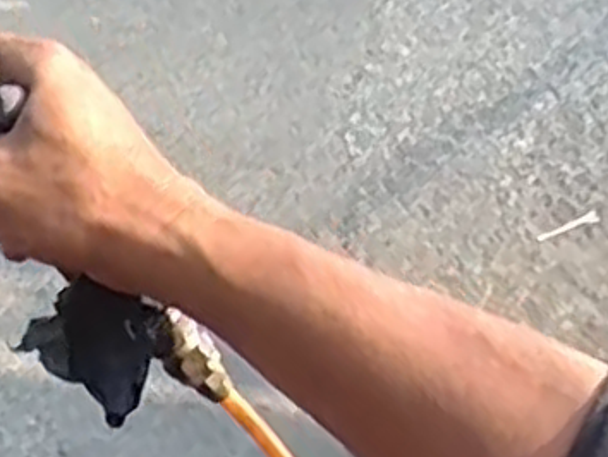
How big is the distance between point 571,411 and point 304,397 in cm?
9.2

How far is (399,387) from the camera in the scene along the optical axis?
15.08 inches

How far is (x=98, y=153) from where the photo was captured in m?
0.39

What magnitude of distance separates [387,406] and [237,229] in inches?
3.13

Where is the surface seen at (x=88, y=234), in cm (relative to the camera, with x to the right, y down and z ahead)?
(-7.7, 0.2, 39.1)

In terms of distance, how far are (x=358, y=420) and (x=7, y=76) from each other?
0.18m

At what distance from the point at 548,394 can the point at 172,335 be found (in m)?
0.15

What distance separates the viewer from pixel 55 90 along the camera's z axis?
1.292 ft

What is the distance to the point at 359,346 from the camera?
15.13 inches

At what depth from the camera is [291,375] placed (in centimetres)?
40.0

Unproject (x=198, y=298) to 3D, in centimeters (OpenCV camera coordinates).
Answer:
(-3.8, 2.5, 39.5)

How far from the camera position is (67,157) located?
0.39 m

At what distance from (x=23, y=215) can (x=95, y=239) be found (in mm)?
27

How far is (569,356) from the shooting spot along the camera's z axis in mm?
390

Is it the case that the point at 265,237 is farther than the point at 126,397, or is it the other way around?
the point at 126,397

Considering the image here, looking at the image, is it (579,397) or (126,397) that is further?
(126,397)

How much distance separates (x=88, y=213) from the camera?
0.39 m

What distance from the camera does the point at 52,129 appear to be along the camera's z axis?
1.274ft

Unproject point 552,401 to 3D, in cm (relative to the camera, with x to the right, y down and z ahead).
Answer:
(8.1, 5.6, 37.6)

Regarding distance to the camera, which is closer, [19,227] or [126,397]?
[19,227]

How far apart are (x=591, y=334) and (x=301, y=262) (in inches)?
102.62
